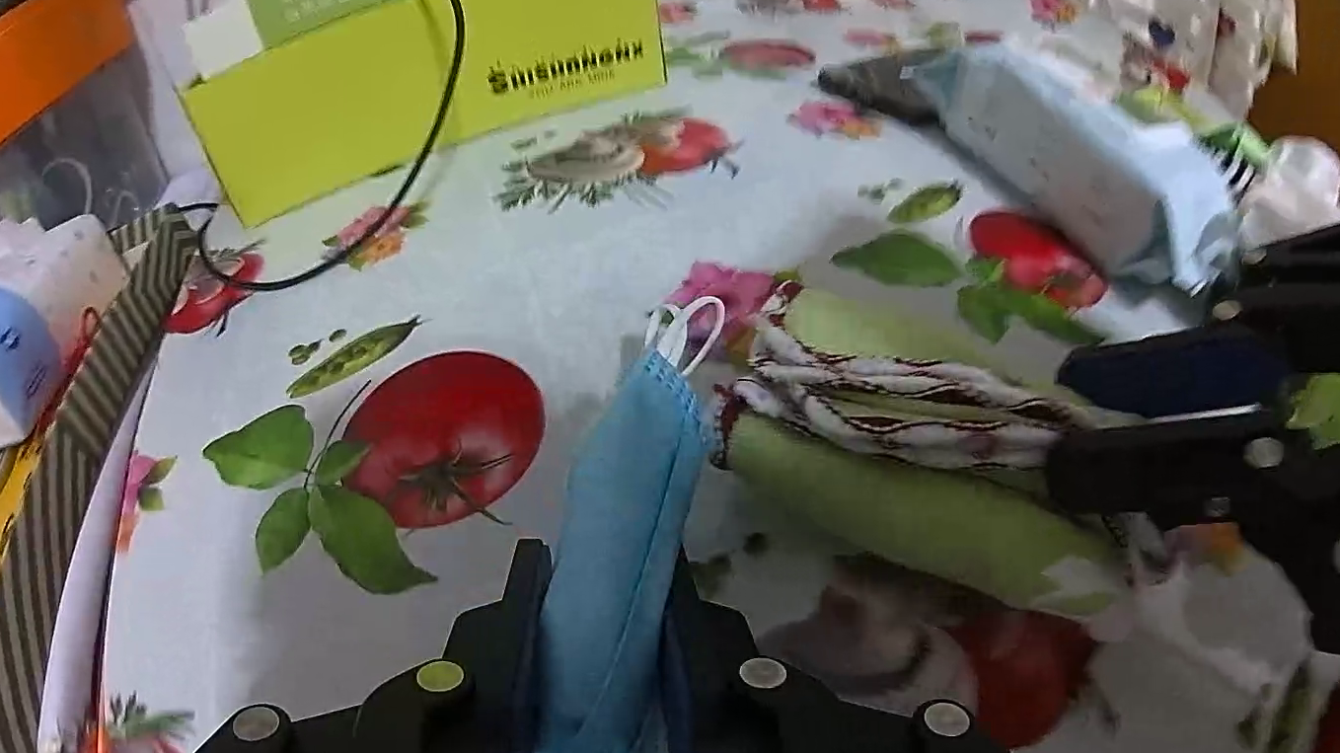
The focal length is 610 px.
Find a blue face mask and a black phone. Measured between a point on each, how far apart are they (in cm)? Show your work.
Blue face mask: pixel (636, 466), depth ≈ 11.0 cm
Black phone: pixel (878, 83), depth ≈ 28.3 cm
Gap in the image plane ≈ 24.9 cm
Depth gap = 28.3 − 11.0 = 17.3 cm
Total distance = √(gap in the image plane² + depth gap²) = √(24.9² + 17.3²) = 30.3 cm
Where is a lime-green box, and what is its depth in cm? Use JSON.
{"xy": [335, 105], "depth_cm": 27.5}
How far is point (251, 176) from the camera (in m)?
0.283
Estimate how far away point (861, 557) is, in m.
0.138
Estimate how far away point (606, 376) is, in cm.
18.9
